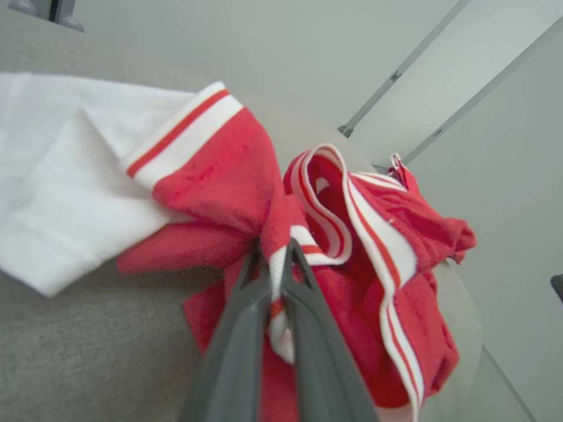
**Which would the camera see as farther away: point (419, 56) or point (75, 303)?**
Point (419, 56) lies farther out.

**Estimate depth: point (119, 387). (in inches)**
It's 4.5 in away.

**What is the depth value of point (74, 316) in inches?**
I'd estimate 4.7 in.

